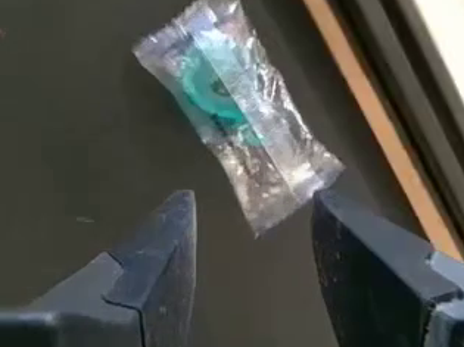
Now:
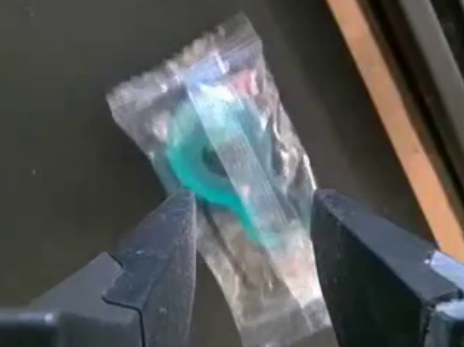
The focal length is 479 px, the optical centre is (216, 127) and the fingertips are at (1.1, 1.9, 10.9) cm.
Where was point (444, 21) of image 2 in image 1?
out of view
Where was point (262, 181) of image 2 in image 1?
[253, 93]
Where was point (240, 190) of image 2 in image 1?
[240, 103]
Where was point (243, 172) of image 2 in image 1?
[240, 88]
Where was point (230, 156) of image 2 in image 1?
[229, 78]
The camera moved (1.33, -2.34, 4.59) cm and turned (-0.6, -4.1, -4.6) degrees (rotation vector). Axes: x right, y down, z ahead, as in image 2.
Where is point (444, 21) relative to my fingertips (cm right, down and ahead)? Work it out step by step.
Match in image 1: out of view, so can't triangulate
Estimated depth: about 11.8 cm
Right of the camera = (x - centre x) * depth / focal length = (444 - 216) * 11.8 / 479 = 5.6 cm
Down from the camera = (y - centre y) * depth / focal length = (21 - 127) * 11.8 / 479 = -2.6 cm
Offset = (right, down, depth) - fingertips = (5.6, -2.6, 11.8) - (1.1, 1.9, 10.9) = (4.5, -4.5, 0.9) cm
Between the fingers? no
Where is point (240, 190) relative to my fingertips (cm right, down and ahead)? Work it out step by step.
Match in image 1: (240, 103)
Lens distortion: small
With the camera's turn undone = (240, 103) rotated by (0.6, 4.1, 4.6) degrees = (277, 101)
Shift in y = 101 - 190 = -89 px
Pixels from centre = 101 - 127 = -26 px
Depth = (focal length * move down - pixels from centre * move ahead) / shift = (479 * (-2.34) - (-26) * 4.59) / (-89) = (-1120.86 - (-119.34)) / (-89) = -1001.52 / (-89) = 11.3 cm
Right of the camera = (x - centre x) * depth / focal length = (240 - 216) * 11.3 / 479 = 0.6 cm
Down from the camera = (y - centre y) * depth / focal length = (190 - 127) * 11.3 / 479 = 1.5 cm
Offset = (right, down, depth) - fingertips = (0.6, 1.5, 11.3) - (1.1, 1.9, 10.9) = (-0.5, -0.4, 0.4) cm
Between the fingers? yes
